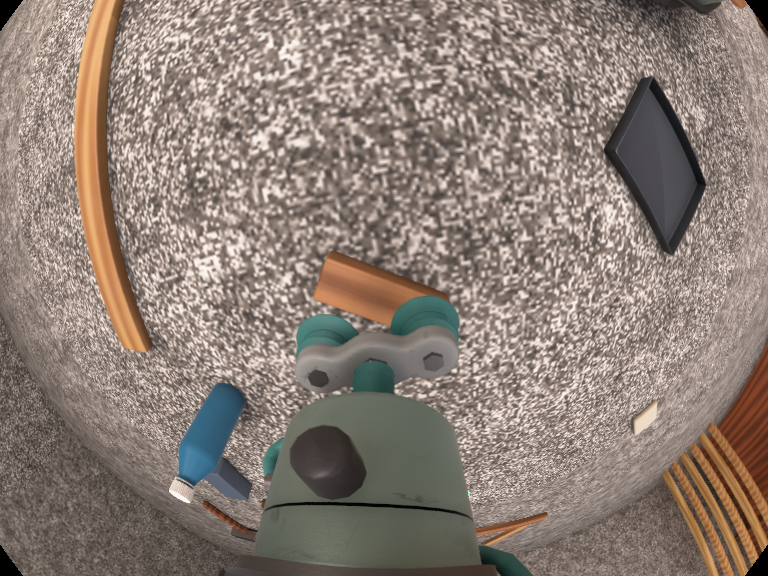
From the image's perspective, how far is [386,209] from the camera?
275 mm

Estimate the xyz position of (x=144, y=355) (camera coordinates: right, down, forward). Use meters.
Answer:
(-0.441, 0.124, 0.368)

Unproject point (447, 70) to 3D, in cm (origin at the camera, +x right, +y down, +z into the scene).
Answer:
(6.3, -21.6, 21.2)

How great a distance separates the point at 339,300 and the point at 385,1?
1.076 ft

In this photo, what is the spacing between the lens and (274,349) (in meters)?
0.350

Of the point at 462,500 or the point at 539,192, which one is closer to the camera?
the point at 462,500

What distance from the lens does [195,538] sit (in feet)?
3.866

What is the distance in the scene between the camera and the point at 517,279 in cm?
30.7

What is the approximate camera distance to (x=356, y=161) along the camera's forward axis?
25.4cm

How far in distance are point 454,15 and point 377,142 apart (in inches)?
6.80

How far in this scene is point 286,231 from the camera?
0.930ft

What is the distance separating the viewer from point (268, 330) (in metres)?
0.337

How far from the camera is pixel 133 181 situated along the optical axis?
0.805 feet

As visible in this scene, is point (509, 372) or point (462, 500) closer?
point (462, 500)

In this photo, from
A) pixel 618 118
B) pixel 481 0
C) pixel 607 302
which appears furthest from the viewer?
pixel 607 302

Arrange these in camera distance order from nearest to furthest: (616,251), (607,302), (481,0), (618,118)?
(481,0) < (618,118) < (616,251) < (607,302)

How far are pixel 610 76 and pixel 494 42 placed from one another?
0.167 meters

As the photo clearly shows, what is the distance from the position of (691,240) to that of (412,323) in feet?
1.884

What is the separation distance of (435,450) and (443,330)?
0.059 meters

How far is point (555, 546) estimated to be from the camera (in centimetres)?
118.2

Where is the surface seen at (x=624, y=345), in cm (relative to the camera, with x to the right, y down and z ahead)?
(43.1, 10.3, 36.0)

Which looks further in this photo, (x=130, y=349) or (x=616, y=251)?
(x=130, y=349)

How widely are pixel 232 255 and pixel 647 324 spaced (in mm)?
670
